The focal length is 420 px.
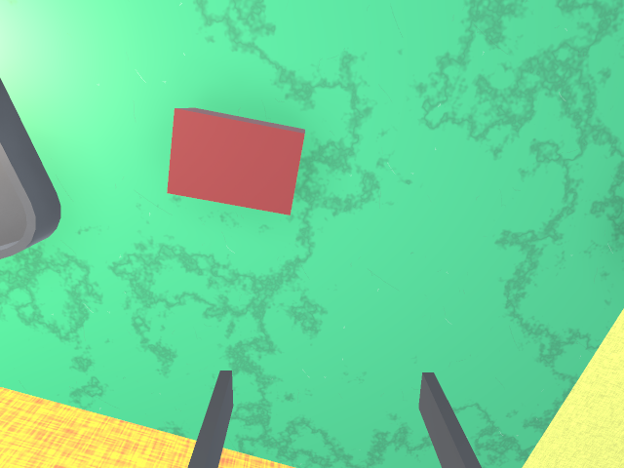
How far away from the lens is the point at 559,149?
28.6 centimetres

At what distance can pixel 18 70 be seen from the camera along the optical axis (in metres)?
0.268

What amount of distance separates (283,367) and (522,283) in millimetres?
197

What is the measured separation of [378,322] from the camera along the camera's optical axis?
32.4 cm

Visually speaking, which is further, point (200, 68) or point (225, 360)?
point (225, 360)

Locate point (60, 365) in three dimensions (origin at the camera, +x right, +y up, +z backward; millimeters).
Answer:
(-201, -105, -332)

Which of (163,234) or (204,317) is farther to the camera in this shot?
(204,317)

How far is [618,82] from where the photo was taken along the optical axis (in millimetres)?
274

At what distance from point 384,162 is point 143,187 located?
0.169m

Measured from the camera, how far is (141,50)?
10.42 inches

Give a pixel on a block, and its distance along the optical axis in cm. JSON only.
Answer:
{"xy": [234, 160], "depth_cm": 24.1}

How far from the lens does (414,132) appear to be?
282 mm

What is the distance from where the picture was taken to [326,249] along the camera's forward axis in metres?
0.306

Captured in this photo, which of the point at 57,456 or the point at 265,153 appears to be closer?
the point at 265,153

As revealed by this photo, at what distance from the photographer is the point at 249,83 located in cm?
27.1

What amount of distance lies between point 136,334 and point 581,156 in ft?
1.156

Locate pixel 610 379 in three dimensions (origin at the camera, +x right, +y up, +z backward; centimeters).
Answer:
(84.9, -41.4, -118.0)

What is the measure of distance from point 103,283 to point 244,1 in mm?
221
